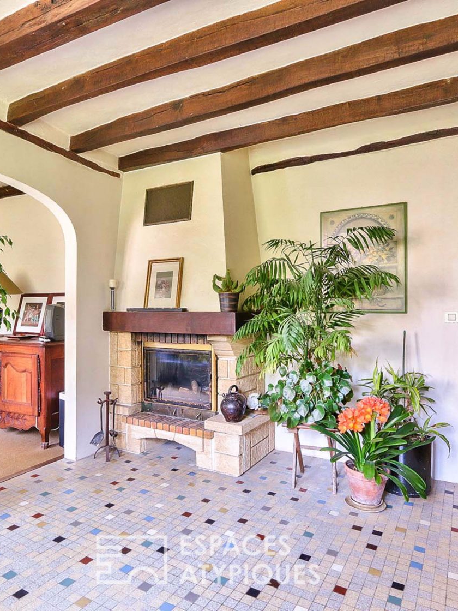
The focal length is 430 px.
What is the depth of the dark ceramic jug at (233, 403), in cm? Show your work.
Edge pixels: (233, 384), (233, 422)
Actual span: about 28.7 cm
Span in the image = 422 - 384 = 38 px
Depth = focal length * actual span / span in the image = 430 * 28.7 / 38 = 324.8 cm
